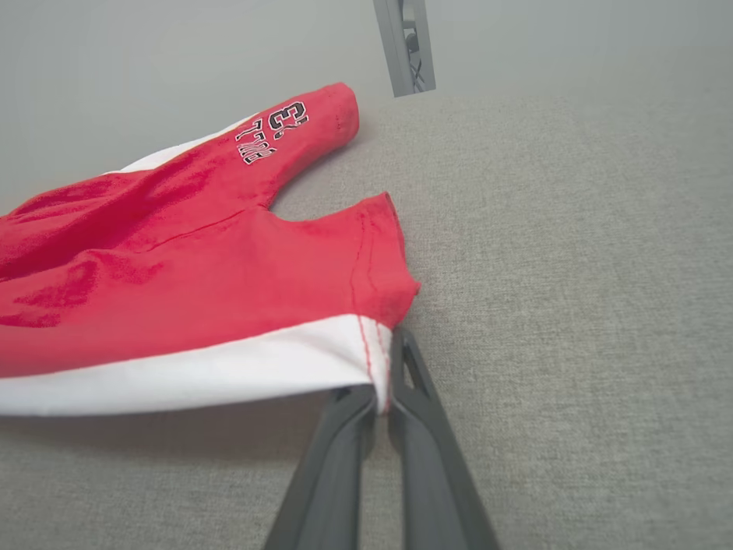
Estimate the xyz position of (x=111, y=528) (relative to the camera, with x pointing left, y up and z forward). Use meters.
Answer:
(0.099, -0.098, 0.141)

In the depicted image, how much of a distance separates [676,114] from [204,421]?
1.044 feet

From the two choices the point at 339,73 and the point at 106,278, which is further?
the point at 339,73

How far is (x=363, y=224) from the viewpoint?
0.208 metres

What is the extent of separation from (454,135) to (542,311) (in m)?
0.171

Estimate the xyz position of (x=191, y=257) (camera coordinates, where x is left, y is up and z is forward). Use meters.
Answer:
(0.103, 0.010, 0.232)

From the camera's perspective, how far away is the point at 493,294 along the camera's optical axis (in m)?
0.170

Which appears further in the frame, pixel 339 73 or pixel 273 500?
pixel 339 73

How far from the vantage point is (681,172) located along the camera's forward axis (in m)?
0.196

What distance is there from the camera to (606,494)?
108 millimetres

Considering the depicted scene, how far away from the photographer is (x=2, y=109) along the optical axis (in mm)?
744

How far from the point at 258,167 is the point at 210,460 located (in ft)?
0.665

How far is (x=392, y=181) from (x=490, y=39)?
48.1 cm

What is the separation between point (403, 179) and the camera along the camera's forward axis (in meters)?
0.253

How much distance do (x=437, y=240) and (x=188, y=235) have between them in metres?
0.163

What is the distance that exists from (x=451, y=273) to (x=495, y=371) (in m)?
0.056

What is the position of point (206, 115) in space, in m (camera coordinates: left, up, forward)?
(0.286, 0.283, 0.718)

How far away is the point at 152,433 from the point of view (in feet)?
0.541

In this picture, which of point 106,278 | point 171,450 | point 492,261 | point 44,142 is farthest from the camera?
point 44,142

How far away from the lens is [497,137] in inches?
10.38

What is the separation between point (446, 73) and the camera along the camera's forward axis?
0.638 meters

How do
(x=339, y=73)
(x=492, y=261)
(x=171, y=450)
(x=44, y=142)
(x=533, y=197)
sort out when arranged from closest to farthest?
(x=171, y=450), (x=492, y=261), (x=533, y=197), (x=339, y=73), (x=44, y=142)

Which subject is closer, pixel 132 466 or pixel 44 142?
pixel 132 466
